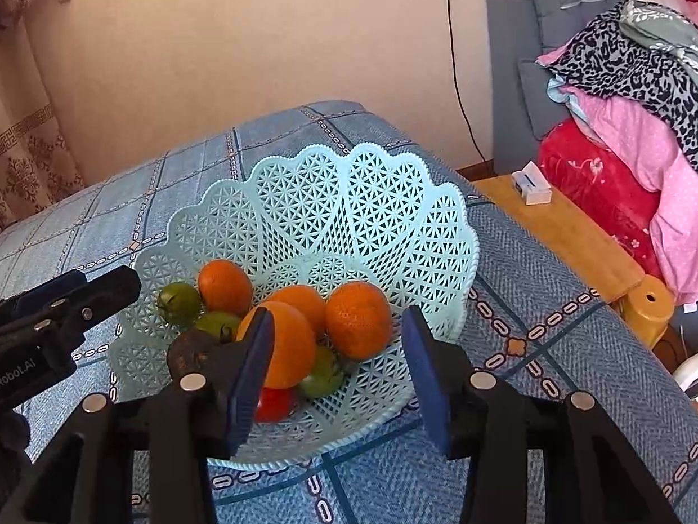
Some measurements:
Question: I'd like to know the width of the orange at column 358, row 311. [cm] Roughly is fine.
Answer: 3cm

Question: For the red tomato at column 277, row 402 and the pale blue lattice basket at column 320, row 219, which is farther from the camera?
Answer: The pale blue lattice basket

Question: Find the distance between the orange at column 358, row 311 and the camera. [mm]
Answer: 161mm

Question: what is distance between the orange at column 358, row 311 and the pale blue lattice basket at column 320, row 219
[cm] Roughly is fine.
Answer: 11cm

